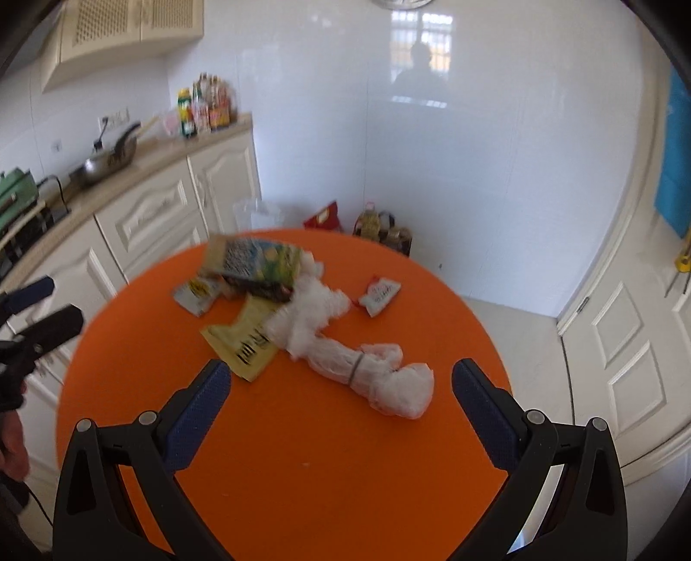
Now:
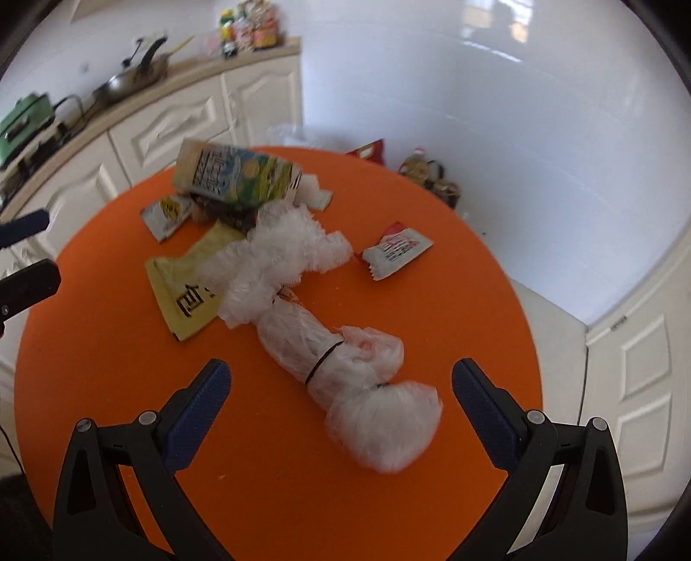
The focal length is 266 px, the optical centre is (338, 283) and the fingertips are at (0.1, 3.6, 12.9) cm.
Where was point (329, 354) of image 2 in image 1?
[360, 360]
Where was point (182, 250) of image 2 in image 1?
[229, 318]
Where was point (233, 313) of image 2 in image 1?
[296, 349]
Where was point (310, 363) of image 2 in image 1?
[349, 369]
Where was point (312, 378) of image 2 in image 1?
[352, 378]
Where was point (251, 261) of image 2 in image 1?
[298, 316]
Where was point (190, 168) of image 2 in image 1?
[219, 256]
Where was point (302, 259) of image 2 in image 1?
[326, 310]
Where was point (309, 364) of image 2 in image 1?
[349, 370]
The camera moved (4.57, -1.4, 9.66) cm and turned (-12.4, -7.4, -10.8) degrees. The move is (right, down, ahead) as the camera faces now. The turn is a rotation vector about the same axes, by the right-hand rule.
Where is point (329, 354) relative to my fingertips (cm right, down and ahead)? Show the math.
Match in image 1: (360, 360)
Lens distortion: small
With the camera's turn undone = (360, 360) rotated by (12.4, 7.4, 10.8) degrees = (384, 307)
Parallax in x = 384 − 329 = 55 px
Pixels from centre = 384 − 338 = 46 px
Depth = (focal length × move right − pixels from centre × move ahead) ÷ parallax = (266 × 4.57 − 46 × 9.66) ÷ 55 = (1215.62 − 444.36) ÷ 55 = 771.26 ÷ 55 = 14.0 cm
Right of the camera = (x − centre x) × depth ÷ focal length = (329 − 338) × 14.0 ÷ 266 = -0.5 cm
Down from the camera = (y − centre y) × depth ÷ focal length = (354 − 283) × 14.0 ÷ 266 = 3.7 cm
Offset = (right, down, depth) − fingertips = (-0.5, 3.7, 14.0) − (0.1, 3.6, 12.9) = (-0.6, 0.1, 1.1) cm
Would closing now pinch that exact spot? maybe
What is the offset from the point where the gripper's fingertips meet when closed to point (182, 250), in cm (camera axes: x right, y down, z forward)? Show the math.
Match in image 1: (229, 318)
Lens distortion: too large to triangulate
Depth by eye ≈ 21.1 cm
Right of the camera ≈ -14.3 cm
Down from the camera ≈ -3.1 cm
Offset = (right, down, depth) − fingertips = (-14.3, -3.1, 21.1) − (0.1, 3.6, 12.9) = (-14.4, -6.7, 8.2) cm
Would closing now pinch that exact spot? no
